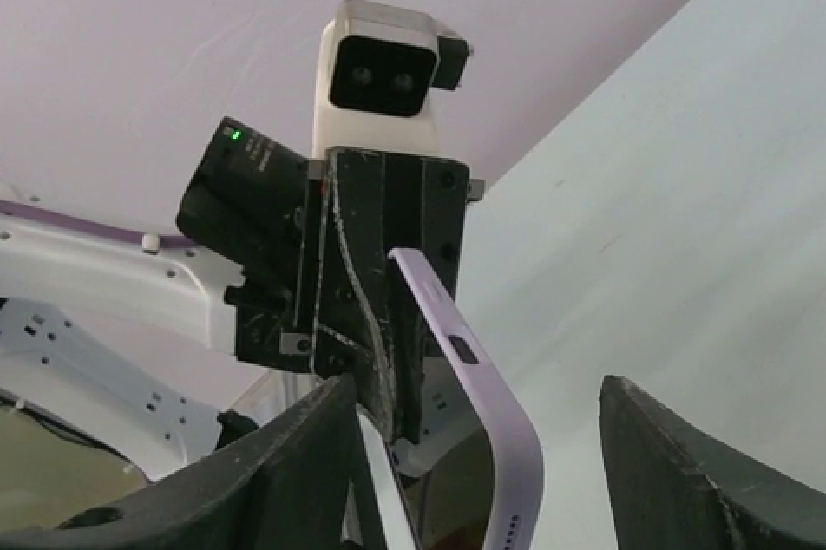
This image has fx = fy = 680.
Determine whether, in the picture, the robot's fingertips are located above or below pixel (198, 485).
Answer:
above
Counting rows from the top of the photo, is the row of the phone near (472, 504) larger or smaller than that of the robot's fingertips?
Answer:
larger
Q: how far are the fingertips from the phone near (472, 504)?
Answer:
about 3.5 centimetres
